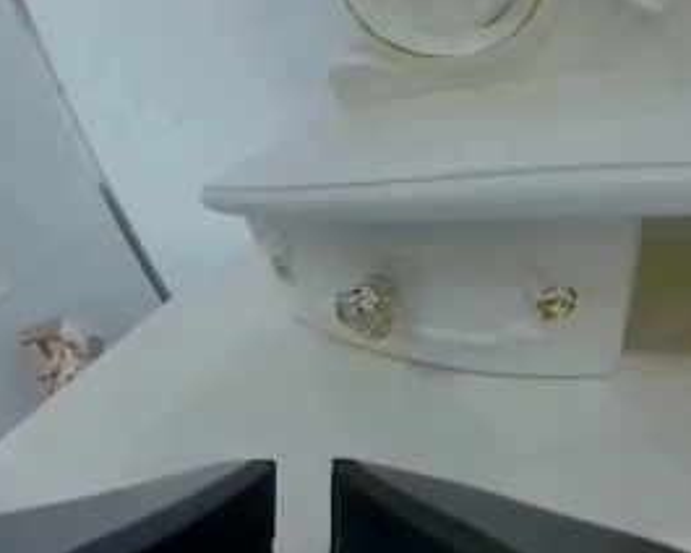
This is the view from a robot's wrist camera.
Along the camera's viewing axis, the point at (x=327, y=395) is 19.4 cm out.
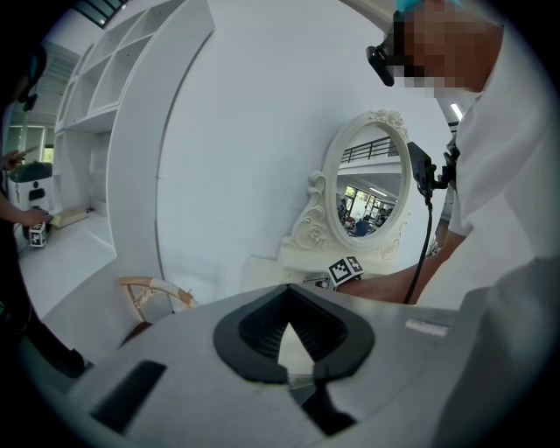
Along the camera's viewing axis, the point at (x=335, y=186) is 51.2 cm out.
